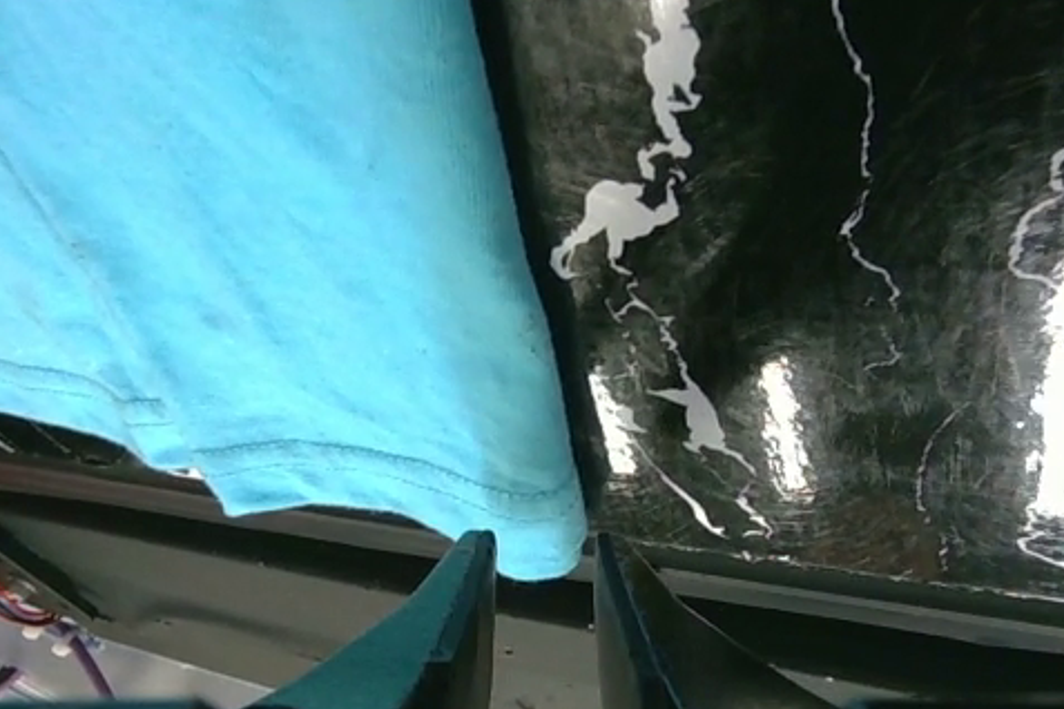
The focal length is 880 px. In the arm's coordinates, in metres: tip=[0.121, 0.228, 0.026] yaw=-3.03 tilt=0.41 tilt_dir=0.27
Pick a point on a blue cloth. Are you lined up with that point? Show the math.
Blue cloth: at (170, 186)
Where the gripper would land: (565, 507)
Gap right in the picture ≈ -0.068 m
Gap up in the picture ≈ 0.047 m
Picture right, in the arm's axes = (cos(yaw), sin(yaw)) = (cos(-3.03), sin(-3.03)) = (-0.994, -0.111)
Picture up, in the arm's axes = (-sin(yaw), cos(yaw)) = (0.111, -0.994)
Move = gap right * picture right + gap up * picture up = -0.068 * (-0.994, -0.111) + 0.047 * (0.111, -0.994) = (0.073, -0.039) m
Goal = tip + move = (0.121, 0.228) + (0.073, -0.039) = (0.194, 0.189) m
Distance to move = sqrt(0.073^2 + (-0.039)^2) = 0.083 m
Lined up (within 0.02 m)? 0.083 >= 0.02, so no
